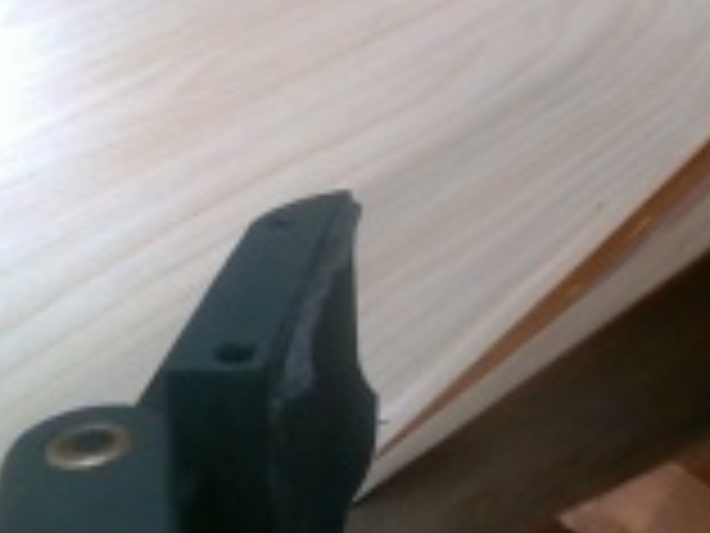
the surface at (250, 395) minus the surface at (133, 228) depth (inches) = -8.6
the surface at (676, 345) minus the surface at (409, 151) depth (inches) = -10.6
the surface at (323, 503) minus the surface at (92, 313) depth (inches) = -7.3
